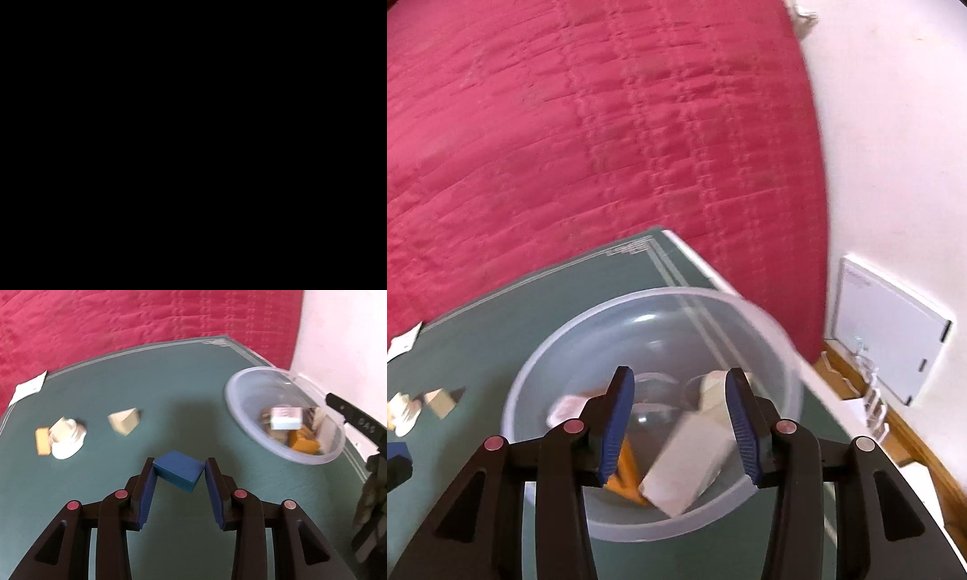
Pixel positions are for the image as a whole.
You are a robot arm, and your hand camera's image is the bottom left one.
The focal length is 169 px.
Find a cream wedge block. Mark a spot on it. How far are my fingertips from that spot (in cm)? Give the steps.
Where the fingertips would meet: pixel (182, 462), depth ~ 13.1 cm
Cream wedge block: pixel (124, 420), depth ~ 21.8 cm
Ahead = object depth - fingertip depth = 21.8 - 13.1 = 8.7 cm
Right of the fingertips ~ -7.9 cm
Down from the fingertips ~ -3.1 cm
Total distance = sqrt(ahead**2 + right**2 + down**2) = sqrt(8.7**2 + (-7.9)**2 + (-3.1)**2) = 12.2 cm
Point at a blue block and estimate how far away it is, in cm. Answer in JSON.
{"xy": [178, 470], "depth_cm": 10.6}
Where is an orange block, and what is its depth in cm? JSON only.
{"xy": [43, 440], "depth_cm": 20.2}
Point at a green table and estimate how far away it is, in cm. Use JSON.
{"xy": [181, 378], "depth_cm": 33.6}
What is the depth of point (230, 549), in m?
0.125
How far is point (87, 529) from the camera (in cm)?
6.1
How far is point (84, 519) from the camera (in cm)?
6.1
